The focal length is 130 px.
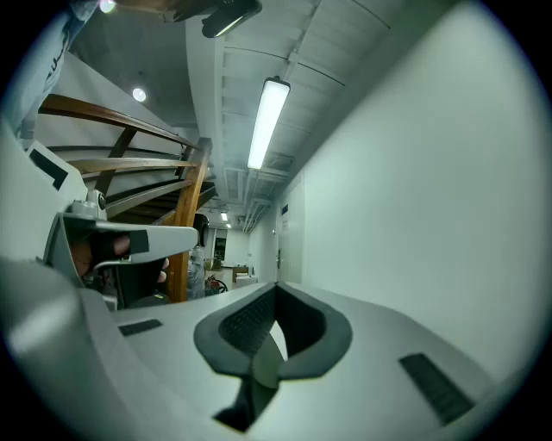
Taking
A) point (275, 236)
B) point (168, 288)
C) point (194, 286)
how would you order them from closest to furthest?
point (168, 288) < point (194, 286) < point (275, 236)

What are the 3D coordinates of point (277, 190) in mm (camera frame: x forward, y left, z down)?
(1459, -9, -346)

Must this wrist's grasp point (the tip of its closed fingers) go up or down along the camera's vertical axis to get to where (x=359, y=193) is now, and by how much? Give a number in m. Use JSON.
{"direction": "up", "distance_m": 0.153}

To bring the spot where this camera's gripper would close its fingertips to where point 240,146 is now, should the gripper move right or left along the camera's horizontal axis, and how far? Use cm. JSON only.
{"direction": "left", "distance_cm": 30.2}

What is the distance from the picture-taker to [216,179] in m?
1.335

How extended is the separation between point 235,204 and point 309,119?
5.719 feet

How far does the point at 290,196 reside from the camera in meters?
1.076

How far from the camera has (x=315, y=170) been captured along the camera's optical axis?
70.8cm

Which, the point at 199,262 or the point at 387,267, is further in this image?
the point at 199,262

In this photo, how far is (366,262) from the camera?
379mm

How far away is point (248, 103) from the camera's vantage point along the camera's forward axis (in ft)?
2.123

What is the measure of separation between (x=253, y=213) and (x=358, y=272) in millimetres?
2090

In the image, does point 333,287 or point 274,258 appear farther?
point 274,258

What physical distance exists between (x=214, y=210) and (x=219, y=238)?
1.122 m

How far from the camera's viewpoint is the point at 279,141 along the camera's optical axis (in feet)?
3.075

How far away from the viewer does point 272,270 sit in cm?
154.2

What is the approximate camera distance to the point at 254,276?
9.142ft

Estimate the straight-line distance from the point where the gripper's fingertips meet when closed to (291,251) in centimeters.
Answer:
93.3

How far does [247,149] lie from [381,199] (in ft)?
3.487

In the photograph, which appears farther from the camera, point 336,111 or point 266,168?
point 266,168

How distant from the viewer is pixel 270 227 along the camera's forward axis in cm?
169.0

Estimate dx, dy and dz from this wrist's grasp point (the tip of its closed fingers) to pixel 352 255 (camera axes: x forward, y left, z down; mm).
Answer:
(340, -295, 78)

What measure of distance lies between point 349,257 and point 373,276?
121 mm

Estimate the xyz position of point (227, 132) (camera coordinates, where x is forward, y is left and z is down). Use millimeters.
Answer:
(854, 378, -685)

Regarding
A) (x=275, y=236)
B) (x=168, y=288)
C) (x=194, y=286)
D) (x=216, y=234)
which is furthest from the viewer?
(x=216, y=234)

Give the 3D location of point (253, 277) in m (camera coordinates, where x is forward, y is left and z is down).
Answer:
(2.736, 0.518, 1.262)

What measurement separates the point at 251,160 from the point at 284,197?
0.459m
